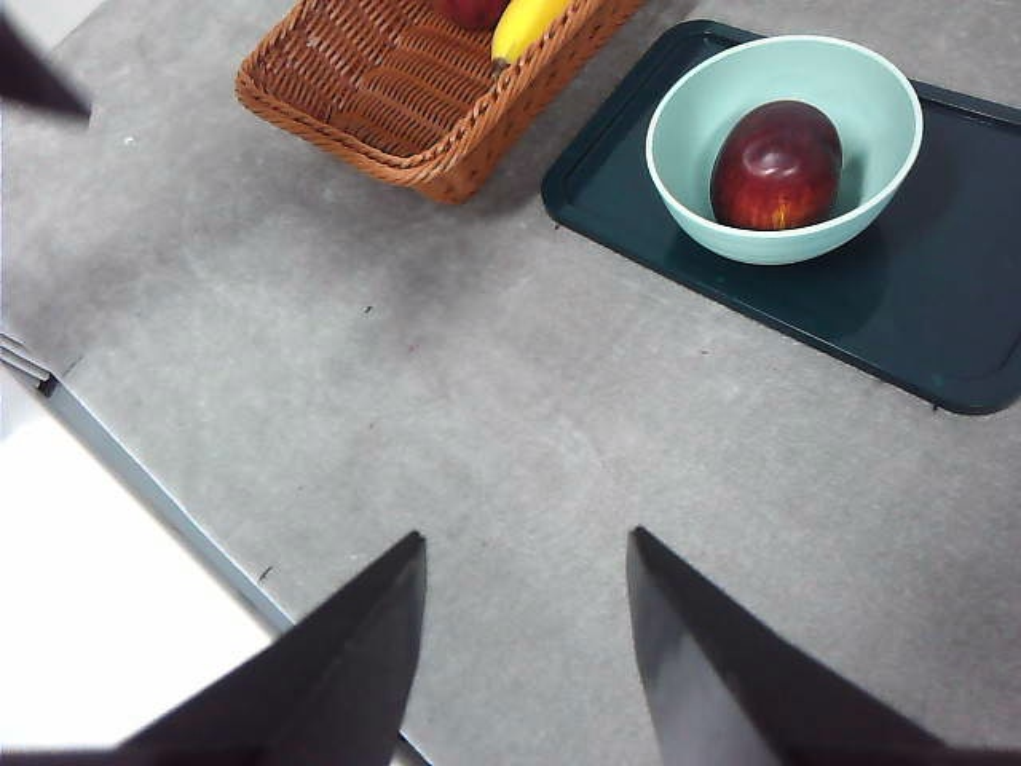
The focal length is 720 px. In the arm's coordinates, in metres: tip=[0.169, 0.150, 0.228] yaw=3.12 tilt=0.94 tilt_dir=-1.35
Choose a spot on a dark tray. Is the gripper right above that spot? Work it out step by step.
Dark tray: at (916, 302)
Where the gripper would land: (678, 699)
Gap right in the image: about 0.126 m
Gap up in the image: about 0.165 m
Image right, in the arm's axes = (cos(yaw), sin(yaw)) = (cos(3.12), sin(3.12)) = (-1.000, 0.022)
Image up, in the arm's axes = (-sin(yaw), cos(yaw)) = (-0.022, -1.000)
Move = gap right * image right + gap up * image up = 0.126 * (-1.000, 0.022) + 0.165 * (-0.022, -1.000) = (-0.130, -0.162) m
New position = tip + move = (0.169, 0.150) + (-0.130, -0.162) = (0.039, -0.012) m
Length of the move = sqrt((-0.130)^2 + (-0.162)^2) = 0.208 m
Lined up (within 0.02 m)? 0.208 >= 0.02, so no
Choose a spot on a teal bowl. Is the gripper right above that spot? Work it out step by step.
Teal bowl: at (835, 75)
Where the gripper would land: (678, 699)
Gap right in the image: about 0.109 m
Gap up in the image: about 0.270 m
Image right, in the arm's axes = (cos(yaw), sin(yaw)) = (cos(3.12), sin(3.12)) = (-1.000, 0.022)
Image up, in the arm's axes = (-sin(yaw), cos(yaw)) = (-0.022, -1.000)
Move = gap right * image right + gap up * image up = 0.109 * (-1.000, 0.022) + 0.270 * (-0.022, -1.000) = (-0.115, -0.268) m
New position = tip + move = (0.169, 0.150) + (-0.115, -0.268) = (0.054, -0.118) m
Length of the move = sqrt((-0.115)^2 + (-0.268)^2) = 0.292 m
Lined up (within 0.02 m)? 0.292 >= 0.02, so no
